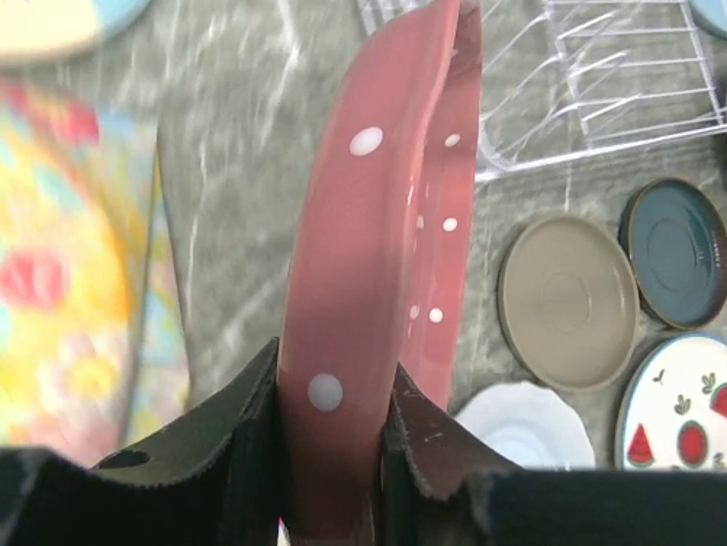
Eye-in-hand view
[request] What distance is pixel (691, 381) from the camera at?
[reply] The camera is 19.9 inches from pixel (691, 381).
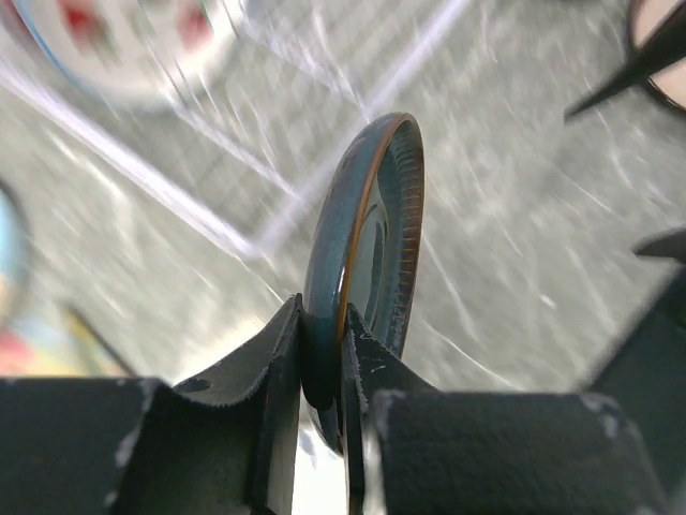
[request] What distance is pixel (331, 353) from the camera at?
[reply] The camera is 4.7 inches from pixel (331, 353).
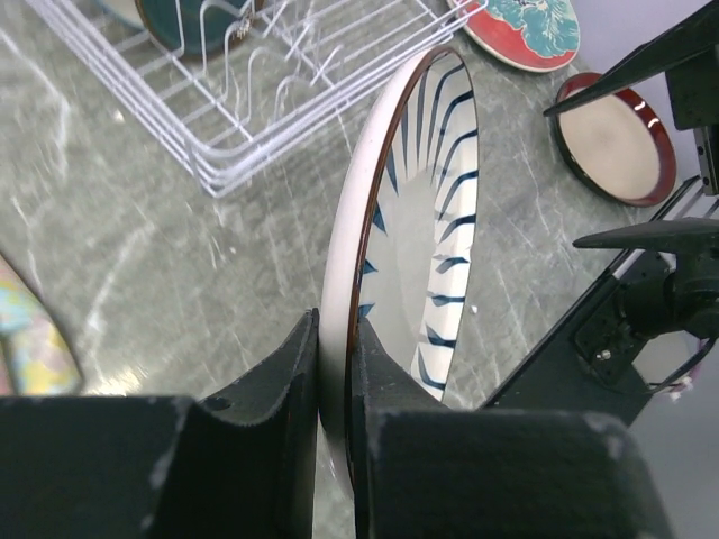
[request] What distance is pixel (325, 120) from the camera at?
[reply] The camera is 17.9 inches from pixel (325, 120).
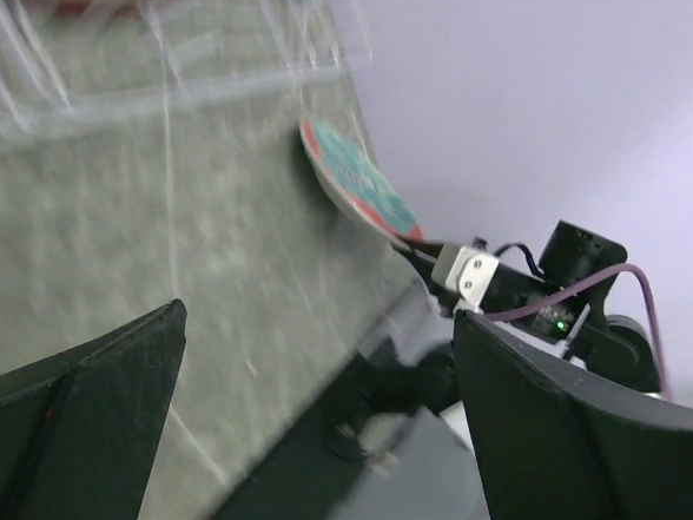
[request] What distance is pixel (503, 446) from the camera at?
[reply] The camera is 4.1 inches from pixel (503, 446).
